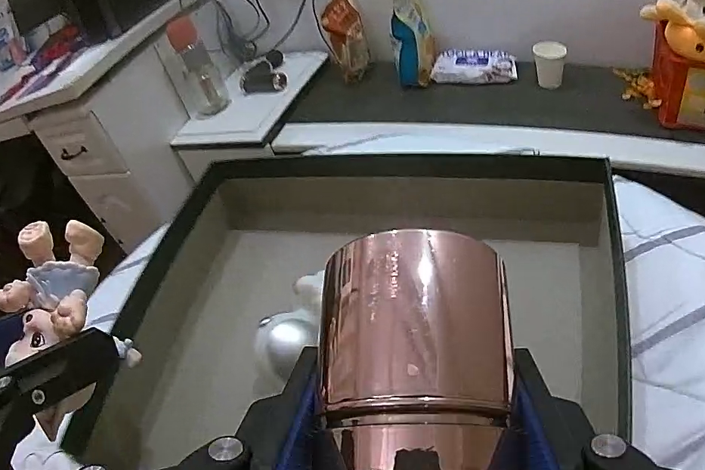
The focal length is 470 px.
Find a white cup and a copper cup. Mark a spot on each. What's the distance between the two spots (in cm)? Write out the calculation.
White cup: pixel (549, 55), depth: about 91.7 cm
Copper cup: pixel (415, 307), depth: about 9.6 cm
Offset across the image: about 51.3 cm
Depth offset = 91.7 - 9.6 = 82.1 cm
Total distance = sqrt(offset across the image^2 + depth offset^2) = sqrt(51.3^2 + 82.1^2) = 96.8 cm
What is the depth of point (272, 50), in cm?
121.6
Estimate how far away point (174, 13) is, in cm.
97.7
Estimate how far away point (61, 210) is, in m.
1.503
